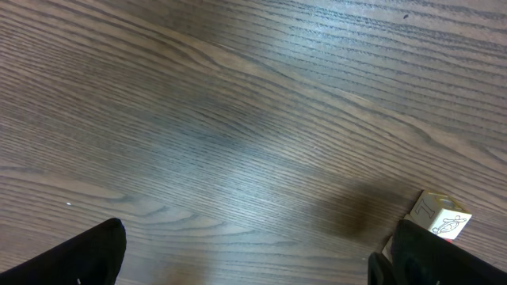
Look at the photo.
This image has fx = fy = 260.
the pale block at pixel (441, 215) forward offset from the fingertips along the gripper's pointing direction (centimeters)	11
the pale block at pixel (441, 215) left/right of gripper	right
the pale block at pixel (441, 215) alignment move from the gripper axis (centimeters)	right by 17 and down by 9
